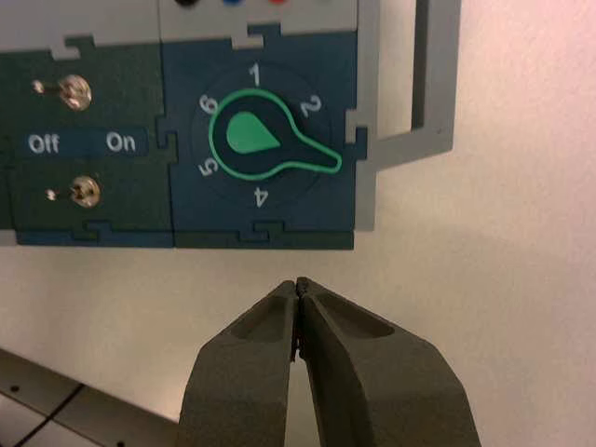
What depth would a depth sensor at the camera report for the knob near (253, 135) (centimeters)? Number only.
18.3

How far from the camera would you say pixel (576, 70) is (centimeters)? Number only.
26.9

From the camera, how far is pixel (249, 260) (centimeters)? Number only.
30.8

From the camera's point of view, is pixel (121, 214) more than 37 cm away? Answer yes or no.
No

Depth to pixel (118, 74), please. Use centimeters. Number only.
20.2

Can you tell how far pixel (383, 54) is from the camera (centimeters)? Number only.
27.5

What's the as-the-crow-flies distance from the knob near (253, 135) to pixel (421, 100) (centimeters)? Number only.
8.5

